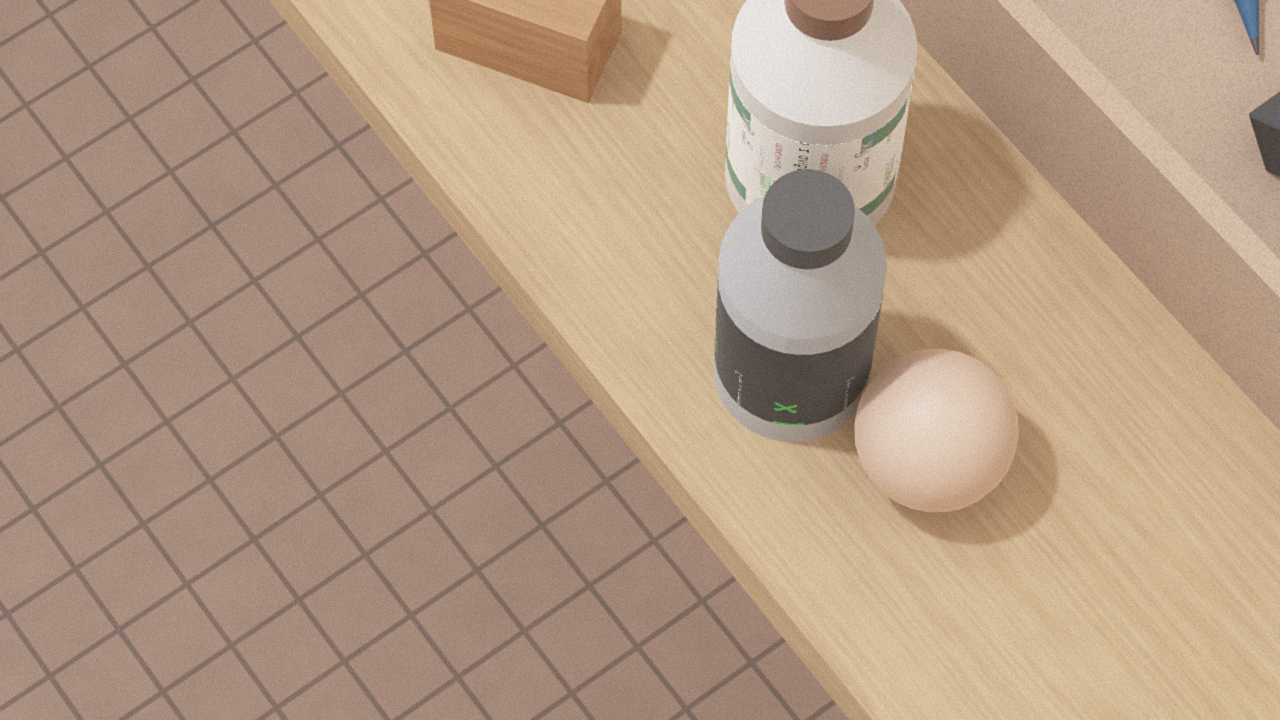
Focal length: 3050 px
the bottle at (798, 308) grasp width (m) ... 0.05
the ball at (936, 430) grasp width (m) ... 0.06
